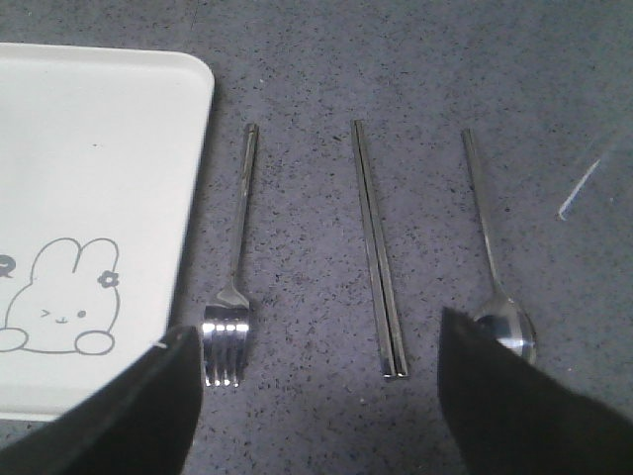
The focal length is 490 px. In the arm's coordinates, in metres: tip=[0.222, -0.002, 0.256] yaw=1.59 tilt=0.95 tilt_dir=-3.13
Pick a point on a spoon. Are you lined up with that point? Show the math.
Spoon: pixel (499, 317)
Spot straight below the gripper: (327, 460)
Error right in the image ≈ 0.102 m
Error up in the image ≈ 0.074 m
Image right, in the arm's axes = (cos(yaw), sin(yaw)) = (cos(1.59), sin(1.59)) = (-0.019, 1.000)
Image up, in the arm's axes = (-sin(yaw), cos(yaw)) = (-1.000, -0.019)
Move = error right × image right + error up × image up = 0.102 × (-0.019, 1.000) + 0.074 × (-1.000, -0.019) = (-0.076, 0.101) m
New position = tip + move = (0.222, -0.002) + (-0.076, 0.101) = (0.146, 0.099) m
Length of the move = √((-0.076)² + 0.101²) = 0.126 m
Lined up (within 0.02 m)? 0.126 ≥ 0.02, so no
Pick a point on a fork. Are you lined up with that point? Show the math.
Fork: pixel (227, 314)
Spot straight below the gripper: (327, 460)
Error right in the image ≈ -0.054 m
Error up in the image ≈ 0.075 m
Image right, in the arm's axes = (cos(yaw), sin(yaw)) = (cos(1.59), sin(1.59)) = (-0.019, 1.000)
Image up, in the arm's axes = (-sin(yaw), cos(yaw)) = (-1.000, -0.019)
Move = error right × image right + error up × image up = -0.054 × (-0.019, 1.000) + 0.075 × (-1.000, -0.019) = (-0.074, -0.055) m
New position = tip + move = (0.222, -0.002) + (-0.074, -0.055) = (0.148, -0.057) m
Length of the move = √((-0.074)² + (-0.055)²) = 0.092 m
Lined up (within 0.02 m)? 0.092 ≥ 0.02, so no
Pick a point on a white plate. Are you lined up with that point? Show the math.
White plate: pixel (102, 126)
Spot straight below the gripper: (327, 460)
Error right in the image ≈ -0.152 m
Error up in the image ≈ 0.216 m
Image right, in the arm's axes = (cos(yaw), sin(yaw)) = (cos(1.59), sin(1.59)) = (-0.019, 1.000)
Image up, in the arm's axes = (-sin(yaw), cos(yaw)) = (-1.000, -0.019)
Move = error right × image right + error up × image up = -0.152 × (-0.019, 1.000) + 0.216 × (-1.000, -0.019) = (-0.213, -0.156) m
New position = tip + move = (0.222, -0.002) + (-0.213, -0.156) = (0.009, -0.158) m
Length of the move = √((-0.213)² + (-0.156)²) = 0.264 m
Lined up (within 0.02 m)? 0.264 ≥ 0.02, so no
